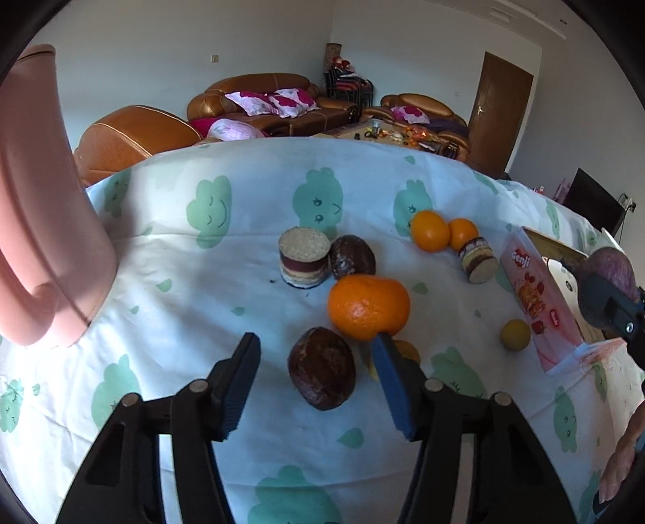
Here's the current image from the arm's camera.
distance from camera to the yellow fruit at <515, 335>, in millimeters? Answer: 139
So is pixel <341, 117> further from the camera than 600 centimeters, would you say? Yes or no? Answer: No.
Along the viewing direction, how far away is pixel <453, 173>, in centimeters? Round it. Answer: 22
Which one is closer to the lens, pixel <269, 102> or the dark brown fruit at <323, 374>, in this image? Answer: dark brown fruit at <323, 374>
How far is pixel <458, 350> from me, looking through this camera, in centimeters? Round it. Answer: 15
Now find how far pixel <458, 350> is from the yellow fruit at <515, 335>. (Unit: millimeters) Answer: 55
